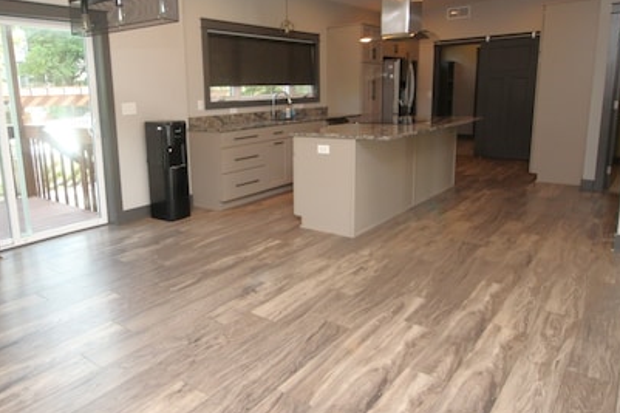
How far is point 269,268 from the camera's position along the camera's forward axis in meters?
3.43

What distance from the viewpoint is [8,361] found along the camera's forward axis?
7.10 ft

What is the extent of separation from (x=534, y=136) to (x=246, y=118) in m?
3.98

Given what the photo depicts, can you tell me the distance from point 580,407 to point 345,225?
2.30 metres

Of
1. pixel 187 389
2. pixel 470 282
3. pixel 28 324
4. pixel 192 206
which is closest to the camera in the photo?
pixel 187 389

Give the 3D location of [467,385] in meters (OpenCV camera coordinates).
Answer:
(0.68, 0.80, 2.19)

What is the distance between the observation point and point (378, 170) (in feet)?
14.3

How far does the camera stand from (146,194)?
4.71m

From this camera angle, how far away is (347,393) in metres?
2.09

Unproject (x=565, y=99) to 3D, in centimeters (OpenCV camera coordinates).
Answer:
(325, -142, 622)

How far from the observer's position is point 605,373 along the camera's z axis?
2343 millimetres

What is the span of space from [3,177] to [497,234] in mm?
4432

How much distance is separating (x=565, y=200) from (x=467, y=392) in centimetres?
418

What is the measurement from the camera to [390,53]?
24.4ft

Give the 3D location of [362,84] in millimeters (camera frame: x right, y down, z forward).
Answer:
(807, -2005, 7246)

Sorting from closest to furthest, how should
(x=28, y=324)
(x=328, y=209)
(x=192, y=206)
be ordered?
(x=28, y=324), (x=328, y=209), (x=192, y=206)

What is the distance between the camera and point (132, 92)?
435cm

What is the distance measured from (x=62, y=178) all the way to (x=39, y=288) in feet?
6.98

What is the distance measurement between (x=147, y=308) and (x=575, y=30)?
6086 mm

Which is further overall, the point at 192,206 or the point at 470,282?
the point at 192,206

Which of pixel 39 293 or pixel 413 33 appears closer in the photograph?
pixel 39 293

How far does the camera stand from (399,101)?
775 centimetres

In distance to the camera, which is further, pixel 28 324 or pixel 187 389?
pixel 28 324
